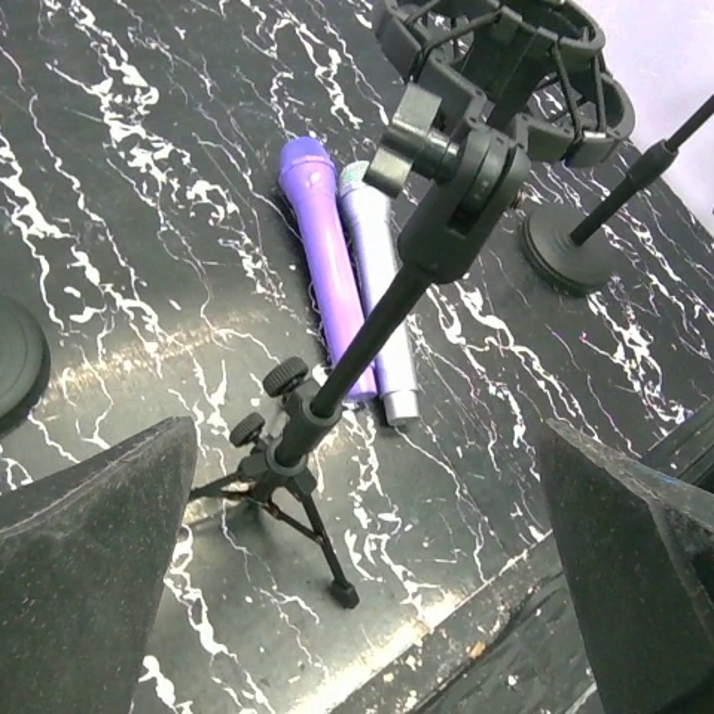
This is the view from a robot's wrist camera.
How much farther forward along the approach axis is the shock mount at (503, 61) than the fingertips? Approx. 10.2 centimetres
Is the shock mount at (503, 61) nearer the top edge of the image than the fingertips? Yes
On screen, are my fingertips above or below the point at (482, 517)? Above
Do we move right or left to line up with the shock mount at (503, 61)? Right
